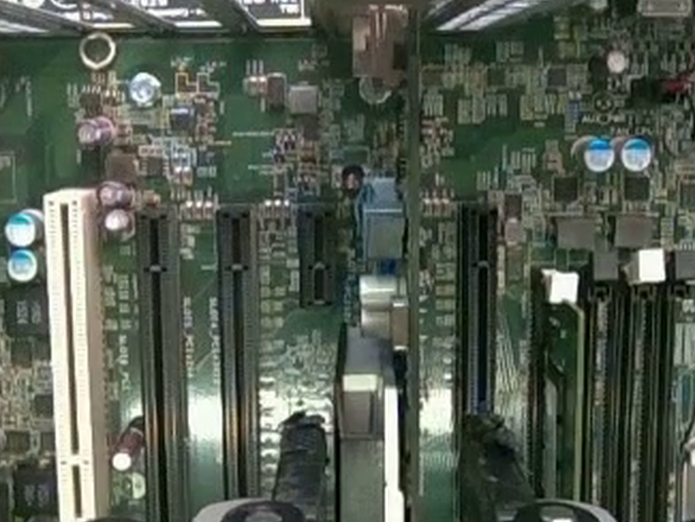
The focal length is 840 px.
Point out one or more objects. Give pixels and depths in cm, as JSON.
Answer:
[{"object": "gpu", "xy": [371, 516], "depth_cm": 15.0}, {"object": "motherboard", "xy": [202, 131], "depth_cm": 21.3}]

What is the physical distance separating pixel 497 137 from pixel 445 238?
0.03 m

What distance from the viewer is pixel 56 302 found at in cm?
20.9

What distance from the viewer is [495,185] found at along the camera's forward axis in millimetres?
217

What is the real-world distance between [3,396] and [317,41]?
0.12m

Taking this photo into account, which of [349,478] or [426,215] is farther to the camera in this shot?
[426,215]

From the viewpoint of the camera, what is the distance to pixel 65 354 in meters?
0.21

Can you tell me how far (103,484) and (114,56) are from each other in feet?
0.36

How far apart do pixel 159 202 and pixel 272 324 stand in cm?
4.3

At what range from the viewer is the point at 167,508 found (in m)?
0.23

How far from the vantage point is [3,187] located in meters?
0.21

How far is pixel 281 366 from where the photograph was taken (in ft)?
0.74

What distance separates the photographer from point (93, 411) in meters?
0.22

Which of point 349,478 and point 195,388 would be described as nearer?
point 349,478

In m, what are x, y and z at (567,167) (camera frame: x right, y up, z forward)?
(0.057, 0.024, 0.217)

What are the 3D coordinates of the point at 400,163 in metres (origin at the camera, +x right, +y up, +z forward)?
(0.014, 0.025, 0.214)

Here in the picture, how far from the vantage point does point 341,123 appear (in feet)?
0.70
